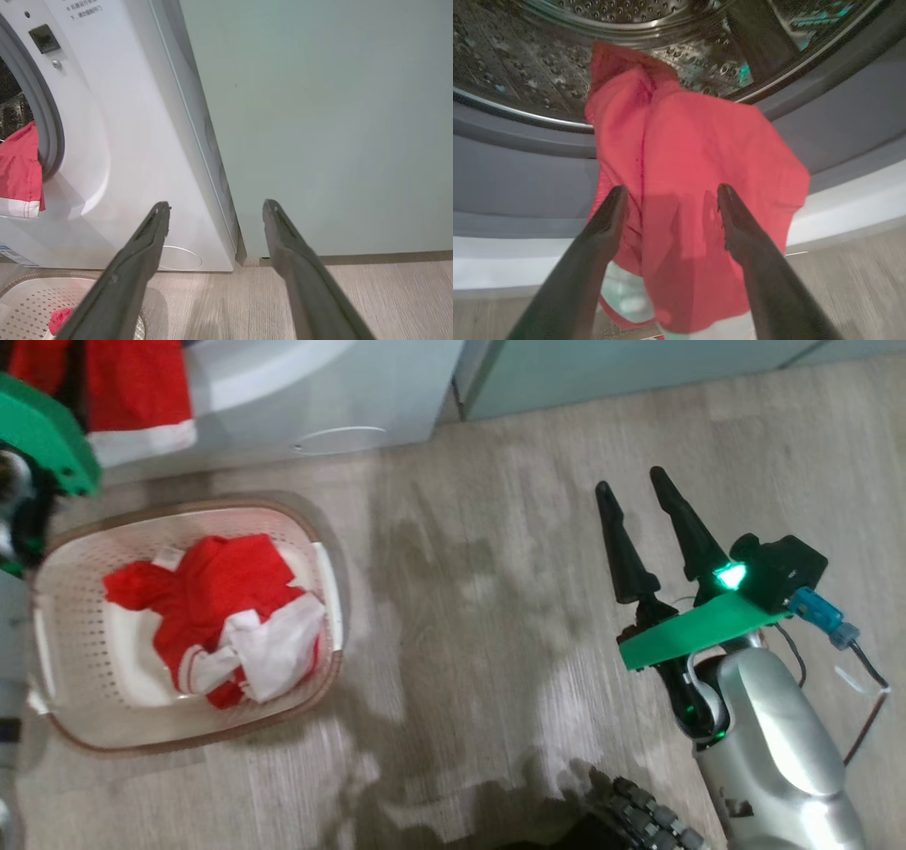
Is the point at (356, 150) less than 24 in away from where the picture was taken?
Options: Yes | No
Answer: Yes
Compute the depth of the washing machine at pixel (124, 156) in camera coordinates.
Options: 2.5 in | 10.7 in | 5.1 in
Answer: 10.7 in
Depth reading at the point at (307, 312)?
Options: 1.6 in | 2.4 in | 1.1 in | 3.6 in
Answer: 2.4 in
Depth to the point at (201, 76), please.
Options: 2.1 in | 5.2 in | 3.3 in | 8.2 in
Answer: 8.2 in
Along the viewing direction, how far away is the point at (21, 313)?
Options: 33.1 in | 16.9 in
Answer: 16.9 in
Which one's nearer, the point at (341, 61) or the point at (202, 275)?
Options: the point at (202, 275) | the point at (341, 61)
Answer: the point at (341, 61)
